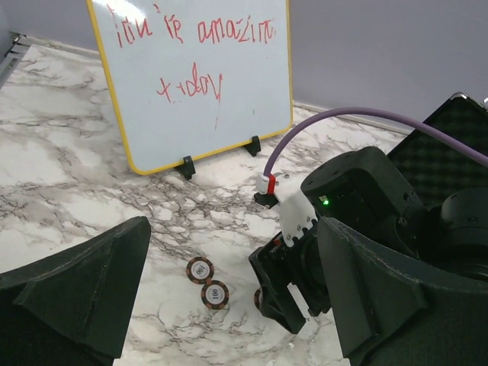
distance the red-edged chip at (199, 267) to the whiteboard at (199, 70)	0.305 metres
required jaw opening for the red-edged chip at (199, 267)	0.038 metres
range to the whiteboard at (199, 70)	0.476 metres
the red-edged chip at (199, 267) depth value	0.431 metres
